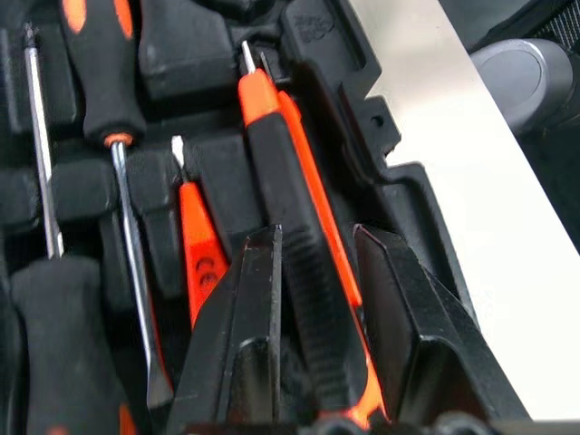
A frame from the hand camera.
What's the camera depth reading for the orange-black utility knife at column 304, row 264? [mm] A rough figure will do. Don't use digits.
one hundred two millimetres

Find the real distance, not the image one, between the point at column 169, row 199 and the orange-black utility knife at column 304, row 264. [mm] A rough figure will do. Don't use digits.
forty-seven millimetres

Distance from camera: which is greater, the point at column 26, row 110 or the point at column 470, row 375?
the point at column 26, row 110

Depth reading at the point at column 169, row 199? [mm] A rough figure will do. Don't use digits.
one hundred twelve millimetres

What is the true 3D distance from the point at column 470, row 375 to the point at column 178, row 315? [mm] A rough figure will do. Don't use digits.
eighty-three millimetres

